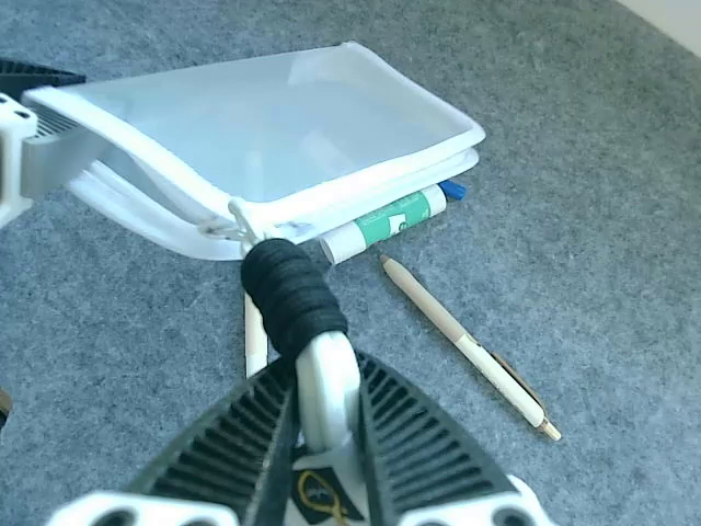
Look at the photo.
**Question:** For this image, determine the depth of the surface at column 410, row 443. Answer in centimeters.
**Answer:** Estimated at 9.2 cm.

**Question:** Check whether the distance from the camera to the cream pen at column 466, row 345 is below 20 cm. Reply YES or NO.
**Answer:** NO.

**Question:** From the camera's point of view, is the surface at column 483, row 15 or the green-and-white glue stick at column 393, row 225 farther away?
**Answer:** Farther: the surface at column 483, row 15

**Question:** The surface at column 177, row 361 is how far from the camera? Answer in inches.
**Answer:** The depth is 10.8 in.

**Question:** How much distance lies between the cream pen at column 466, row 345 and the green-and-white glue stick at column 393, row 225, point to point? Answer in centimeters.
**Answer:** I'd say 8.5 cm.

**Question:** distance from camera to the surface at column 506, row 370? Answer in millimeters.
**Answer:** Close to 297 mm.

